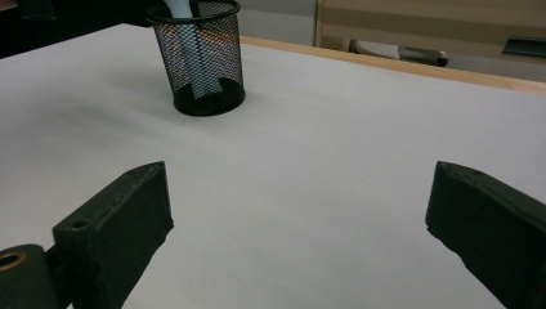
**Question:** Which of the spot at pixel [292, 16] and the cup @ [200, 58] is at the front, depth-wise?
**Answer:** the cup @ [200, 58]

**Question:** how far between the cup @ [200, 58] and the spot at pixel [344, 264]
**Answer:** 212 millimeters

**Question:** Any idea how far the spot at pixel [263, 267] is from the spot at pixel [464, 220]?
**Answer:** 116 millimeters

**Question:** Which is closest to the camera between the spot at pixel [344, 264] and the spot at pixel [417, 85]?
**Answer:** the spot at pixel [344, 264]

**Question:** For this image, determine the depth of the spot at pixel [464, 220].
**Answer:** 77 millimeters

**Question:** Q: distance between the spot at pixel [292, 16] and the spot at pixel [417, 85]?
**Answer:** 1263 millimeters

